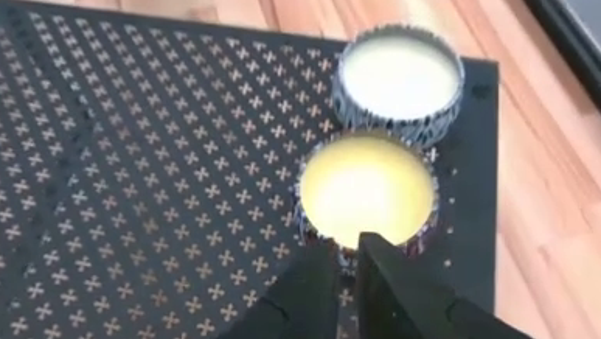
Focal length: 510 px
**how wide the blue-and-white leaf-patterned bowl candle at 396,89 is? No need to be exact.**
0.06 meters

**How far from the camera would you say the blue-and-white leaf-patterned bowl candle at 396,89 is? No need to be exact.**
0.23 meters

